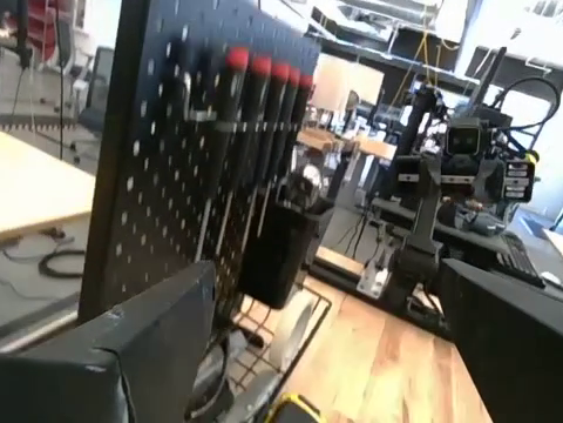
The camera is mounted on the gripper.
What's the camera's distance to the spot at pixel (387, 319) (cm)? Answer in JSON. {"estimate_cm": 76.1}
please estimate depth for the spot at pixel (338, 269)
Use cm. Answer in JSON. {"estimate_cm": 86.8}
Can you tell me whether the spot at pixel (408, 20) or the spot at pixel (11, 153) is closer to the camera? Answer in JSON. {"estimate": "spot at pixel (11, 153)"}
